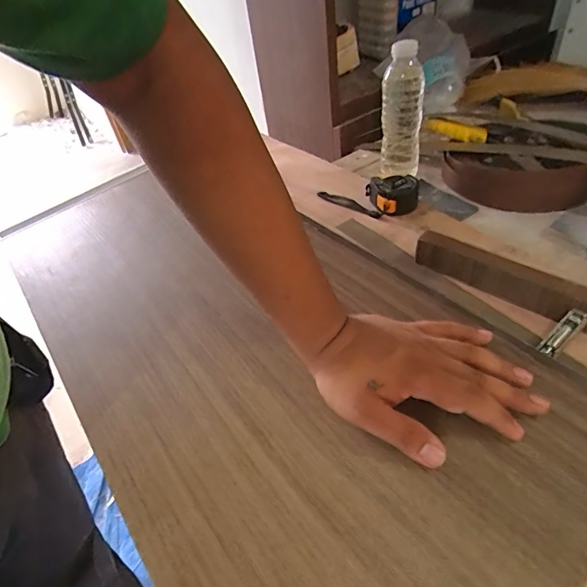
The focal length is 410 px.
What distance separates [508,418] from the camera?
0.947 feet

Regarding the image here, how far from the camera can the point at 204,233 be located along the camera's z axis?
1.019 ft

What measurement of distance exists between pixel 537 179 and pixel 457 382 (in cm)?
35.7

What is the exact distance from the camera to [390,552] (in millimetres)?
261

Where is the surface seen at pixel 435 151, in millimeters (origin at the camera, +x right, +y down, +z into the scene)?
(231, -231, 673)

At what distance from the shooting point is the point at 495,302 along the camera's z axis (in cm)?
42.0

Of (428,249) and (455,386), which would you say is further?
(428,249)

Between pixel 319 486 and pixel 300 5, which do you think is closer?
pixel 319 486

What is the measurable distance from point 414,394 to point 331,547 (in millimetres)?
115

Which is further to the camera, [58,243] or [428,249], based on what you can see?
[58,243]

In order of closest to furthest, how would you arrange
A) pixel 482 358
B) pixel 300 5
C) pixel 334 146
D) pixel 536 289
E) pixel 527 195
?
pixel 482 358, pixel 536 289, pixel 527 195, pixel 300 5, pixel 334 146

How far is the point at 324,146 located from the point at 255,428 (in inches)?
25.71

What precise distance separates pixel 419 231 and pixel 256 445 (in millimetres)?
333

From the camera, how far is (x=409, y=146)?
59.3 cm

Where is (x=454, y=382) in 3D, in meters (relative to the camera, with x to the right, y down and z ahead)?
(0.114, 0.063, 0.293)

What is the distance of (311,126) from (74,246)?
0.52m

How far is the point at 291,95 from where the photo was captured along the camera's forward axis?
2.794 ft

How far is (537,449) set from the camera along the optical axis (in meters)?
0.29

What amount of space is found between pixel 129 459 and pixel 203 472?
0.213ft

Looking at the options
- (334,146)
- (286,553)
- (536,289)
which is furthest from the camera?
(334,146)

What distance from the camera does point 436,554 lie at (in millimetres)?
257

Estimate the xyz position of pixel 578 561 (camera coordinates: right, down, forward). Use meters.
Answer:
(0.166, 0.157, 0.241)

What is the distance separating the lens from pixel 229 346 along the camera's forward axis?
39.6 cm
